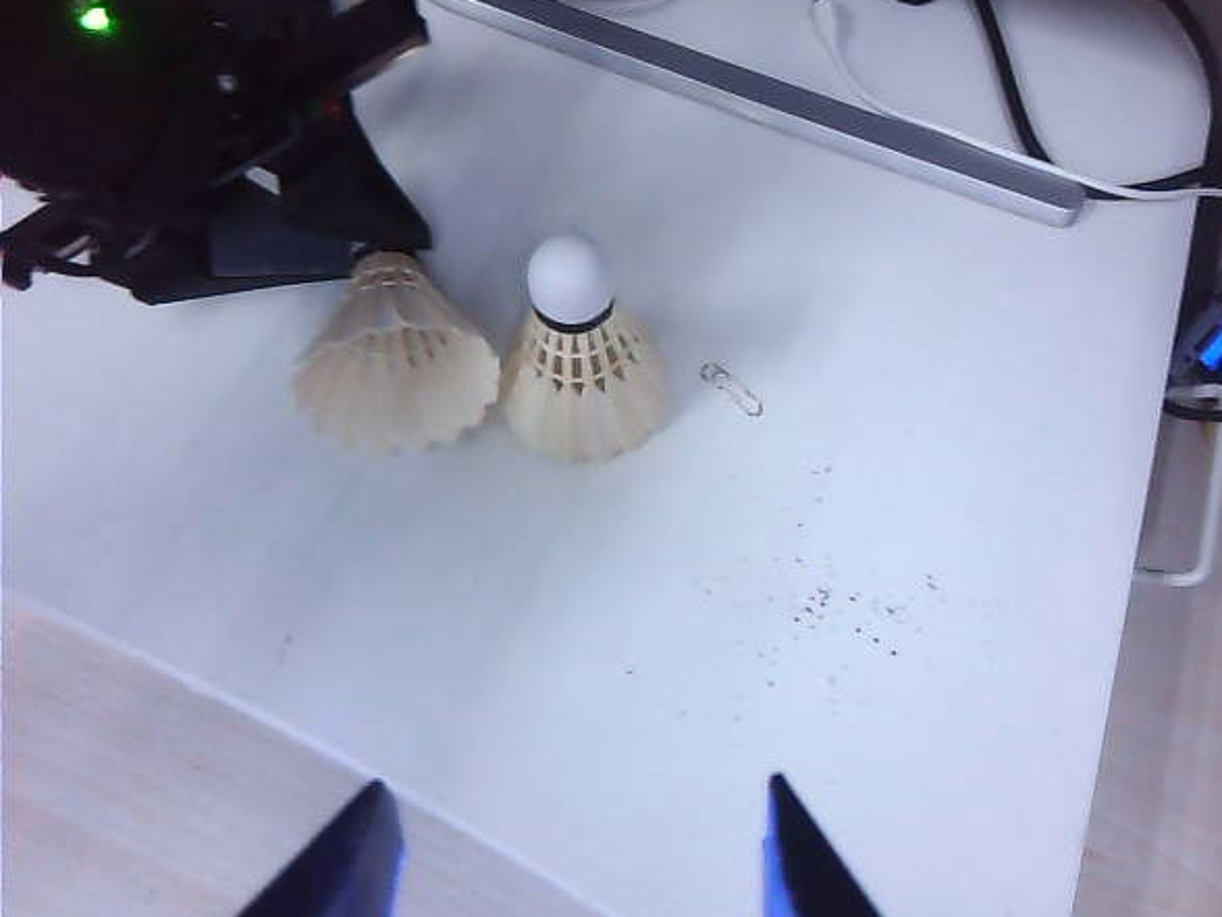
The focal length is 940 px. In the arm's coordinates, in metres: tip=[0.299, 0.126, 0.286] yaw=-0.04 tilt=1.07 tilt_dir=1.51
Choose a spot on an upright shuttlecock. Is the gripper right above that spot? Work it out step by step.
Upright shuttlecock: pixel (576, 362)
Spot straight below the gripper: (621, 907)
Error right in the picture ≈ -0.022 m
Error up in the picture ≈ 0.151 m
Picture right, in the arm's axes = (cos(yaw), sin(yaw)) = (cos(-0.04), sin(-0.04)) = (0.999, -0.040)
Picture up, in the arm's axes = (-sin(yaw), cos(yaw)) = (0.040, 0.999)
Move = error right · picture right + error up · picture up = -0.022 · (0.999, -0.040) + 0.151 · (0.040, 0.999) = (-0.016, 0.152) m
Goal = tip + move = (0.299, 0.126) + (-0.016, 0.152) = (0.283, 0.278) m
Length of the move = √((-0.016)² + 0.152²) = 0.153 m
Lined up (within 0.02 m)? 0.153 ≥ 0.02, so no
